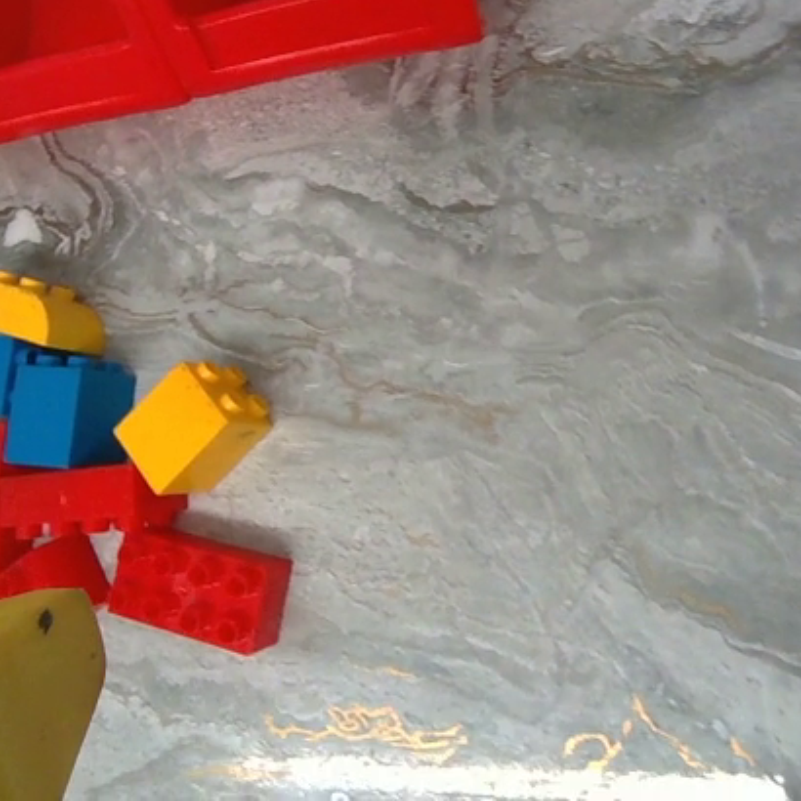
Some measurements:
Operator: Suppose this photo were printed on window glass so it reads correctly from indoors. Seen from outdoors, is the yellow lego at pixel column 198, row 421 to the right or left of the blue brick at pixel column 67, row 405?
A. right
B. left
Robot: B
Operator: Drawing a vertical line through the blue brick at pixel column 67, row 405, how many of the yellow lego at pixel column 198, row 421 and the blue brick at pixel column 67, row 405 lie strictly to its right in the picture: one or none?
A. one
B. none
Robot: A
